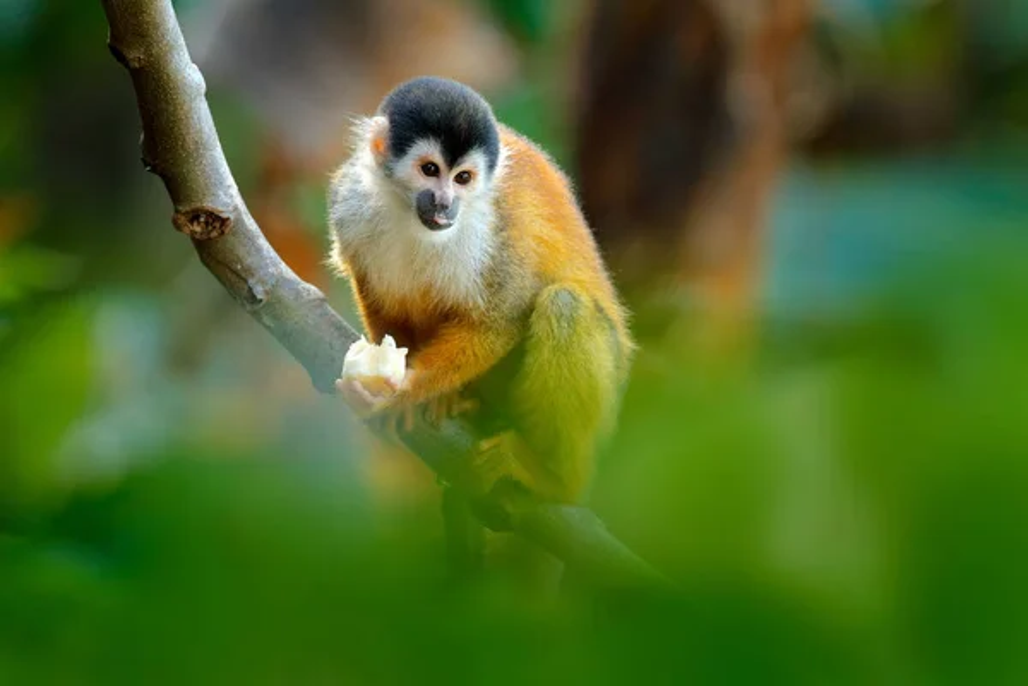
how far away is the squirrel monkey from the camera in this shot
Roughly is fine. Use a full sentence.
Looking through the camera, the squirrel monkey is about 876 millimetres away.
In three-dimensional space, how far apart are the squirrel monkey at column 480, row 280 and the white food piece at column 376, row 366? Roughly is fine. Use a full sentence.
Taking depth into account, the squirrel monkey at column 480, row 280 and the white food piece at column 376, row 366 are 120 millimetres apart.
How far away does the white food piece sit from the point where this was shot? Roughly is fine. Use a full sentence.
The depth of the white food piece is 767 millimetres.
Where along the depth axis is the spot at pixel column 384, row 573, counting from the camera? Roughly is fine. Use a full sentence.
The scene depth at the spot at pixel column 384, row 573 is 398 millimetres.
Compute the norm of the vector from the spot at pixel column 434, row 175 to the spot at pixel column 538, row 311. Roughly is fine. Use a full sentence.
Taking depth into account, the spot at pixel column 434, row 175 and the spot at pixel column 538, row 311 are 71 millimetres apart.
